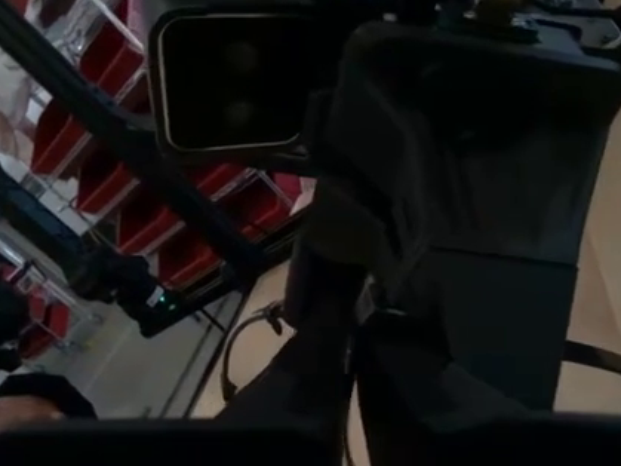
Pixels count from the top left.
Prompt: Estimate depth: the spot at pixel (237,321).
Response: 22.1 in

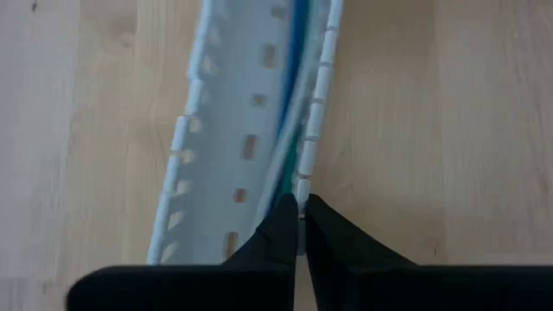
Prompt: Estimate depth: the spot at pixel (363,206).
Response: 5.4 in

